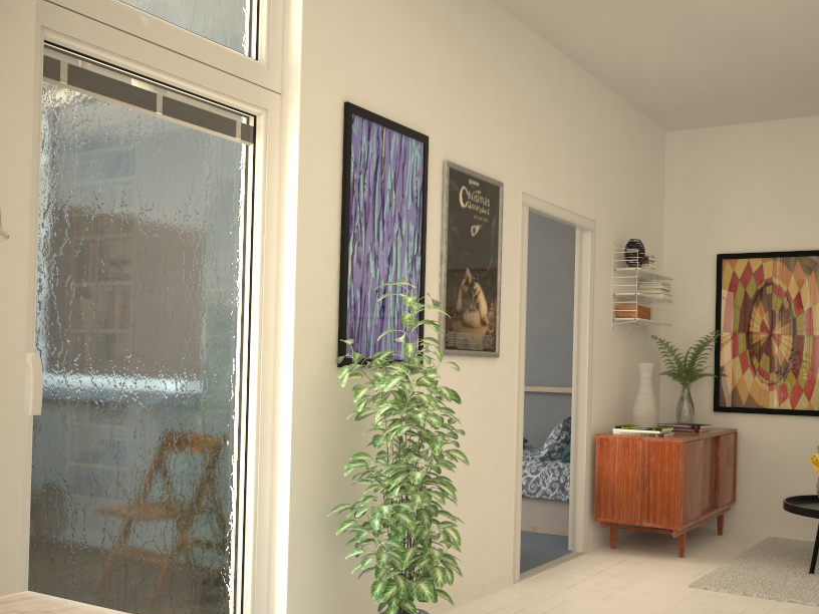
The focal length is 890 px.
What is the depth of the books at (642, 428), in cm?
546.0
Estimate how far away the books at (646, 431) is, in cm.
546.5
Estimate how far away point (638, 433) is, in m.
5.451
